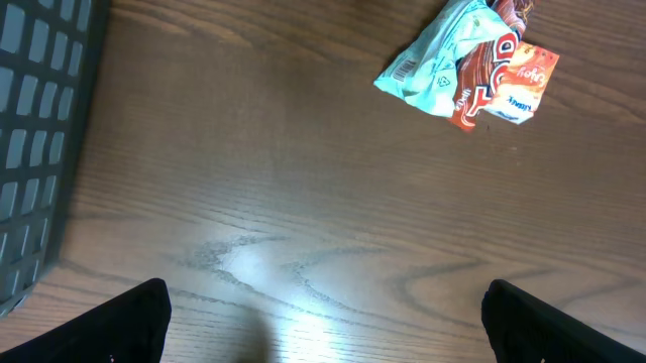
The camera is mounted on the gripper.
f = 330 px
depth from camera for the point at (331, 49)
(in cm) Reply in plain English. The camera is separated from the point at (331, 49) by 32.4 cm.
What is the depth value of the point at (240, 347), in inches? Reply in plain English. From the viewpoint of this photo, the point at (240, 347) is 13.4 in away.
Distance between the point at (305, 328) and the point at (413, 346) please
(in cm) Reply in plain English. Measured point to point, the point at (305, 328) and the point at (413, 346) are 12.3 cm apart.
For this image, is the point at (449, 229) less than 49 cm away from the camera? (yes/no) Yes.
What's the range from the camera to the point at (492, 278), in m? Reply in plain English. From the viewpoint of this photo, the point at (492, 278) is 0.364 m away.
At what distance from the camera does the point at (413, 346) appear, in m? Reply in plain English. In this image, the depth of the point at (413, 346) is roughly 0.361 m.
